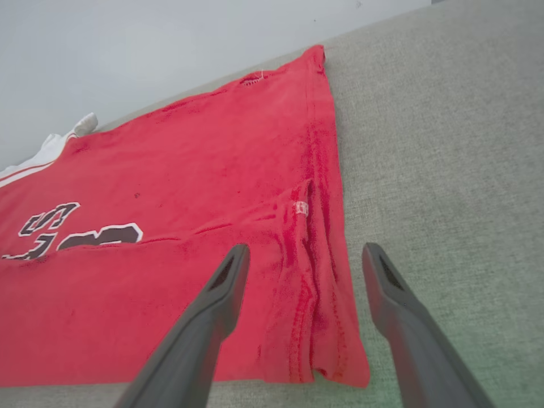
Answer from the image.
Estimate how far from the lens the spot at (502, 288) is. 10.7cm
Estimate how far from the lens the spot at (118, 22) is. 42.6cm
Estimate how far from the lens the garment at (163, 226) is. 19.2cm
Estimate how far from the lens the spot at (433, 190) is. 14.0cm
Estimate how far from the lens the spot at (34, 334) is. 18.9cm
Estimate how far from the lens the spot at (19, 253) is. 25.5cm
